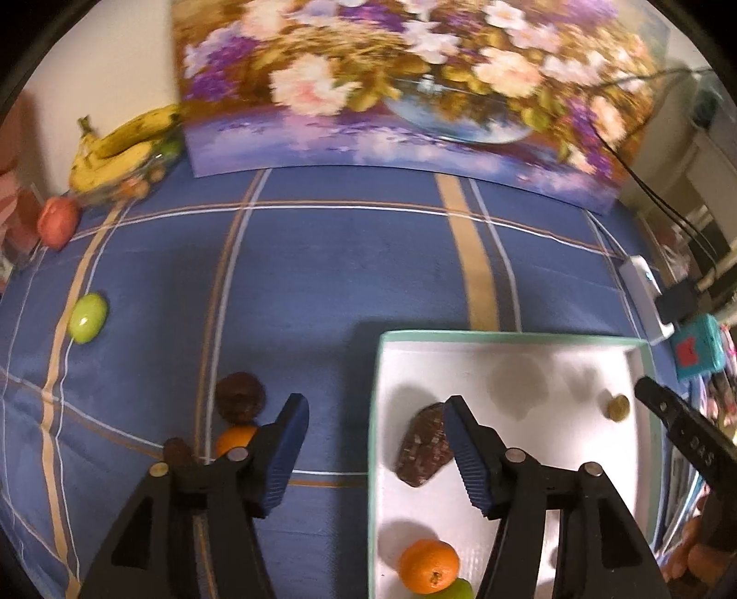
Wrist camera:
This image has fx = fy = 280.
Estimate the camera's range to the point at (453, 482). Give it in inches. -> 6.4 in.
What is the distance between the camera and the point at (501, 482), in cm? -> 6.6 cm.
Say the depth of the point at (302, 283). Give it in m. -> 0.211 m.
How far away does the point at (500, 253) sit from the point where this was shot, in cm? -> 23.9 cm.
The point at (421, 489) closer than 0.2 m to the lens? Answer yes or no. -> Yes.
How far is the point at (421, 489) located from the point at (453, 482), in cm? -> 2.3 cm.
